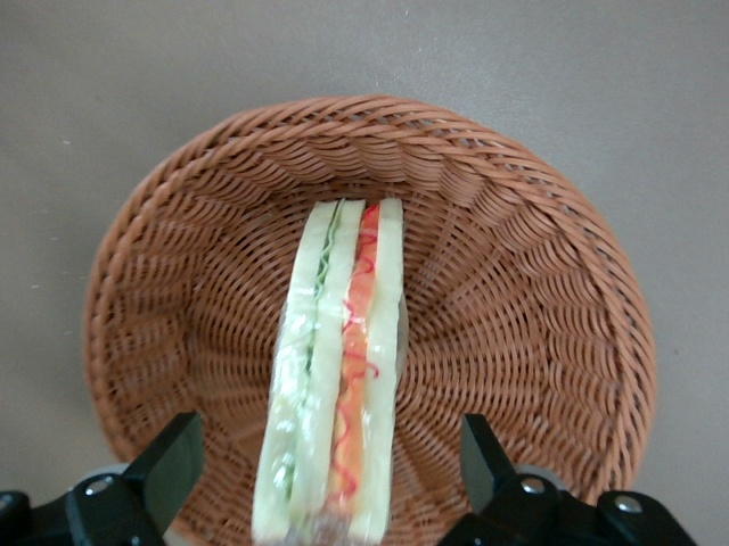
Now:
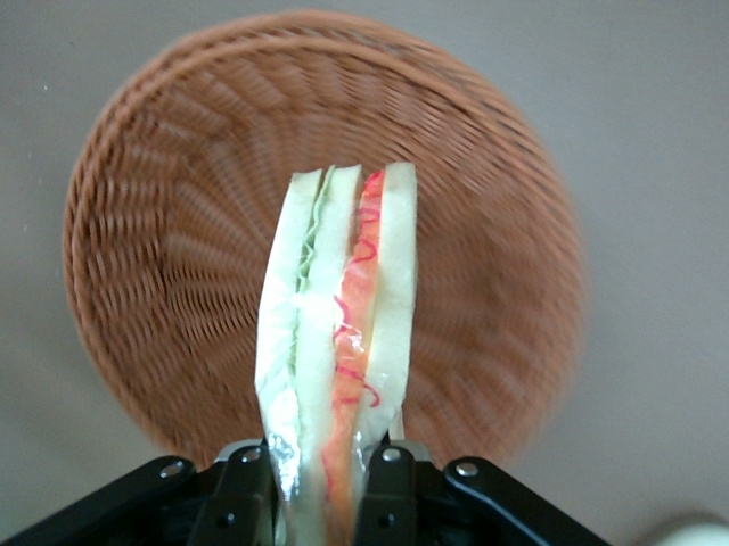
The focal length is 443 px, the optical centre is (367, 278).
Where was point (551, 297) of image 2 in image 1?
[613, 400]
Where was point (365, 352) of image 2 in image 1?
moved
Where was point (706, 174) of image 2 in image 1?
out of view
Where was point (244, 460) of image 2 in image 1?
on the gripper
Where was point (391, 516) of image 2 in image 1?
on the gripper
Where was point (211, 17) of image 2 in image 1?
[253, 80]
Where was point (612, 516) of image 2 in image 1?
out of view
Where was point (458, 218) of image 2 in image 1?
[509, 303]
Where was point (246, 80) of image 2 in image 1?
[297, 159]
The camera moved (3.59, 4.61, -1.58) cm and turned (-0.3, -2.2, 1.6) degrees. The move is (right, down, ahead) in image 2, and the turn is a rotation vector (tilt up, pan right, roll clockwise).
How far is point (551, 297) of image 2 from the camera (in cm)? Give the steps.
In image 1: (613, 400)
Lens distortion: small
Without the rotation = (613, 400) rotated by (0.3, 2.2, -1.6) degrees = (639, 393)
Disparity in y = 393 - 297 = 96 px
Pixels from centre = 393 - 278 = 115 px
Depth = (focal length * move down - pixels from centre * move ahead) / disparity = (443 * 4.61 - 115 * (-1.58)) / 96 = (2042.23 - (-181.7)) / 96 = 2223.93 / 96 = 23.2 cm
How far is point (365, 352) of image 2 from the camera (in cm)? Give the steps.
In image 1: it moved, so can't triangulate
Estimated depth ~ 12.5 cm
